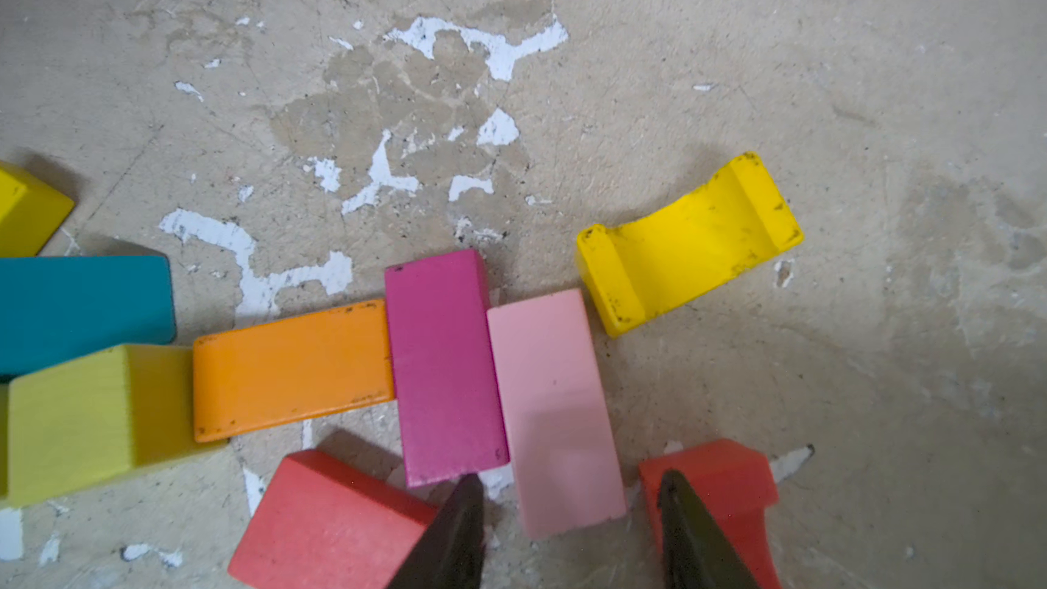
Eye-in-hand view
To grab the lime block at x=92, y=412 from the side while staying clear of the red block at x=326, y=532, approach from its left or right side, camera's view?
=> left
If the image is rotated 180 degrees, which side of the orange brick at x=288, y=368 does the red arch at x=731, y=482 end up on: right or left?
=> left
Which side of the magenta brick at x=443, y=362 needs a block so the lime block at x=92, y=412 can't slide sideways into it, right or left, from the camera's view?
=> left
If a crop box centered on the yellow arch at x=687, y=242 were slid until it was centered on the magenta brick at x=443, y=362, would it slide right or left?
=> left
